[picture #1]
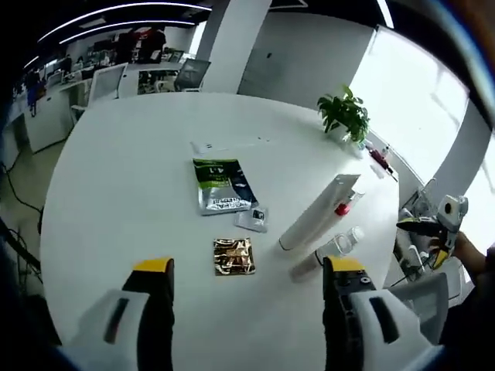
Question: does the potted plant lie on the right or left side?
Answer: right

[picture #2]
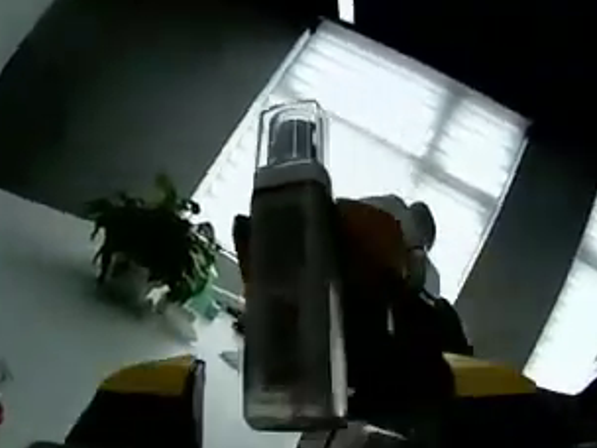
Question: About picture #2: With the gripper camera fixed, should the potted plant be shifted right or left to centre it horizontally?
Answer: right

